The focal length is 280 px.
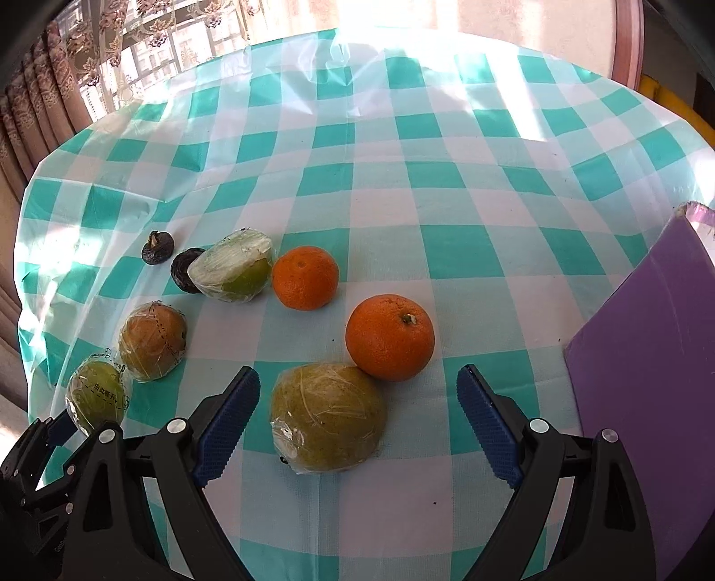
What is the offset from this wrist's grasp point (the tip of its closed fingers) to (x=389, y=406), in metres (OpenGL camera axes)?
(0.015, -0.022, -0.010)

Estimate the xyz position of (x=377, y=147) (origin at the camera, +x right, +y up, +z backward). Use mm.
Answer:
(22, 183, -303)

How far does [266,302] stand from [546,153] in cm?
37.5

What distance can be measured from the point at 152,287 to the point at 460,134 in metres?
0.398

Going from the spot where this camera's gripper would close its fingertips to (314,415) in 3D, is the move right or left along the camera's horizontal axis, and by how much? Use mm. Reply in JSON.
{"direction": "left", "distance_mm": 21}

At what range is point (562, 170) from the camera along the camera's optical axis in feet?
0.831

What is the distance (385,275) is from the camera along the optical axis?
190mm

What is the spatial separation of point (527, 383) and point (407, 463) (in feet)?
0.274

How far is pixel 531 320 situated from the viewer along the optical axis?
0.158 meters

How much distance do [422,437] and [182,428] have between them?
11.3 cm

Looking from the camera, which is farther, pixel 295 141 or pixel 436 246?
pixel 295 141

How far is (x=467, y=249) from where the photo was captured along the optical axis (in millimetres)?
198

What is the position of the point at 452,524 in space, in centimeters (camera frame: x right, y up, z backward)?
(4.7, -11.5, -9.8)

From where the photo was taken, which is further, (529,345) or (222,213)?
(222,213)

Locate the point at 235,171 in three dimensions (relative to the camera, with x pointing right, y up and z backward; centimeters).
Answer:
(-16.6, 16.7, -31.4)

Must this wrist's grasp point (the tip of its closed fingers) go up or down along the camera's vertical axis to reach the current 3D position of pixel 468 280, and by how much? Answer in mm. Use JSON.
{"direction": "up", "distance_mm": 48}

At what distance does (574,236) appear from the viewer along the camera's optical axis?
0.651ft

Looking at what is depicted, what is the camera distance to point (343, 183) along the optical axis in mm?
262

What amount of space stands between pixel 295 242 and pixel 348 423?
0.152 m

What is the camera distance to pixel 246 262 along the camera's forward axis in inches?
6.39

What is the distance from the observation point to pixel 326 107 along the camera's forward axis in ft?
1.127

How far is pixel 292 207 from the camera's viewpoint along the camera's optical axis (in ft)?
0.814

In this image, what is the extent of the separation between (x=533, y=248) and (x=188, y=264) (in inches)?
10.87

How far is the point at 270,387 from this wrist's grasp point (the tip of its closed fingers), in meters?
0.060

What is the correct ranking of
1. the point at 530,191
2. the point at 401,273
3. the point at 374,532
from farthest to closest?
the point at 530,191 → the point at 401,273 → the point at 374,532

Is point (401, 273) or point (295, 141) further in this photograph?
point (295, 141)

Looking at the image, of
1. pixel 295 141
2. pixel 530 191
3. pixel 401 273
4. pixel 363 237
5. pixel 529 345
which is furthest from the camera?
pixel 295 141
